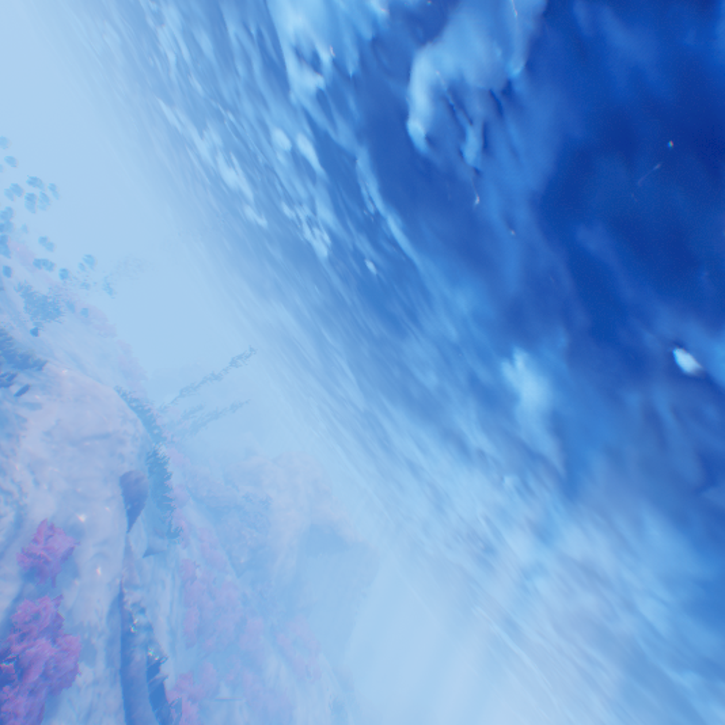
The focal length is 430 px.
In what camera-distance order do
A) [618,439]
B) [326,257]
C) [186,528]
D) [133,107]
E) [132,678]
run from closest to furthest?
1. [618,439]
2. [132,678]
3. [326,257]
4. [186,528]
5. [133,107]

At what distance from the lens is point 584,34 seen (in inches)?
222

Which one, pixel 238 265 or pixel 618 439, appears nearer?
pixel 618 439

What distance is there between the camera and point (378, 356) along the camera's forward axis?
1938 centimetres

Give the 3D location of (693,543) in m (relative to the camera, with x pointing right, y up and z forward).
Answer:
(7.28, -3.96, 9.98)

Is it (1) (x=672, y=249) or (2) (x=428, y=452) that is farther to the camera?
(2) (x=428, y=452)

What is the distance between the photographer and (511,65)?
263 inches

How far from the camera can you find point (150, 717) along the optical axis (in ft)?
37.2

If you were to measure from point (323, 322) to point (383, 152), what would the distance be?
13236 millimetres

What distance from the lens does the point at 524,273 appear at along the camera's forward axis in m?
9.16

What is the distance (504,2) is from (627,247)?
4188 mm

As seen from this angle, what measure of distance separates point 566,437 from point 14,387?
651 inches

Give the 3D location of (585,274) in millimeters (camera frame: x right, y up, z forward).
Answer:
(4081, 1623, 7959)

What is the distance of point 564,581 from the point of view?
56.2 feet

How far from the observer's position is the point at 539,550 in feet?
56.7

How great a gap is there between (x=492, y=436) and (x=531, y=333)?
18.8ft

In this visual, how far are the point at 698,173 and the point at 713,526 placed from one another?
7315mm

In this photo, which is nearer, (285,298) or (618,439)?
(618,439)

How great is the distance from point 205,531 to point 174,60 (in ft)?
74.3

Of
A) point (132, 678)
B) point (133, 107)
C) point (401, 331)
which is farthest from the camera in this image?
point (133, 107)

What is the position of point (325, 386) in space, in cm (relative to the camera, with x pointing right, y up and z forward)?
(-281, -168, 3229)

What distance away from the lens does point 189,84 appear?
61.9ft

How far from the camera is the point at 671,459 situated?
29.5 ft
